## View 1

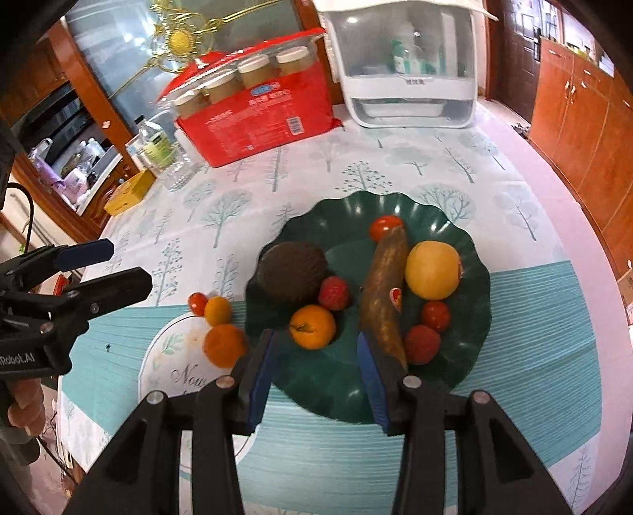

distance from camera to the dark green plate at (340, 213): 277 mm.
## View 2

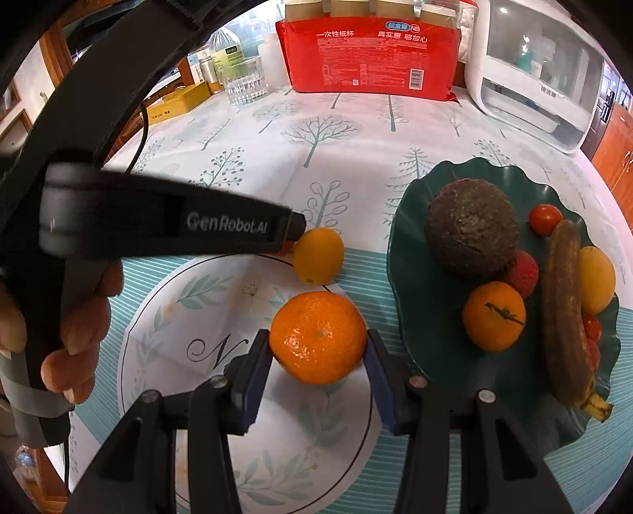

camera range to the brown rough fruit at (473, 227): 101 mm.
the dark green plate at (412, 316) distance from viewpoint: 116 mm.
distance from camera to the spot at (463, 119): 261 mm.
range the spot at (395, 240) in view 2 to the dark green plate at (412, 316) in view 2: 46 mm.
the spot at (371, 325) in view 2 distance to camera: 141 mm.
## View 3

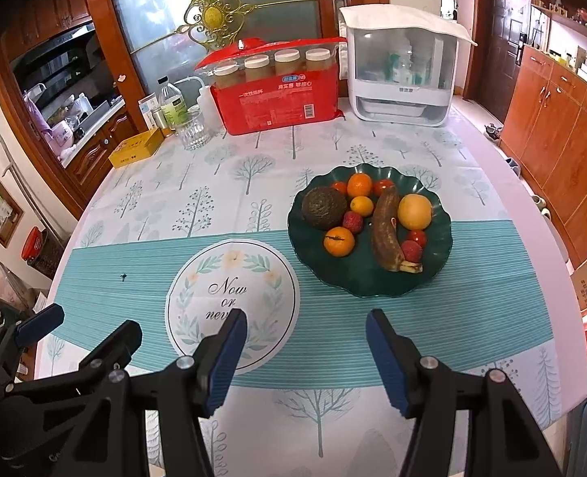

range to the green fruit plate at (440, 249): 295 mm.
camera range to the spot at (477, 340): 233 mm.
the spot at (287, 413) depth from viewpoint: 229 mm.
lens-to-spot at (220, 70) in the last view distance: 429 mm.
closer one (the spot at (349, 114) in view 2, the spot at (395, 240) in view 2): The spot at (395, 240) in view 2.
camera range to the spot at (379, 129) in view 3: 523 mm.
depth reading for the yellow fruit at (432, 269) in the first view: 184 mm.
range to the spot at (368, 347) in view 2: 111 mm.
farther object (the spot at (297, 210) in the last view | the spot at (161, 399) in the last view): The spot at (297, 210) in the last view.
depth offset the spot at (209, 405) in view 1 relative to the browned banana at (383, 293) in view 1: -128 mm.
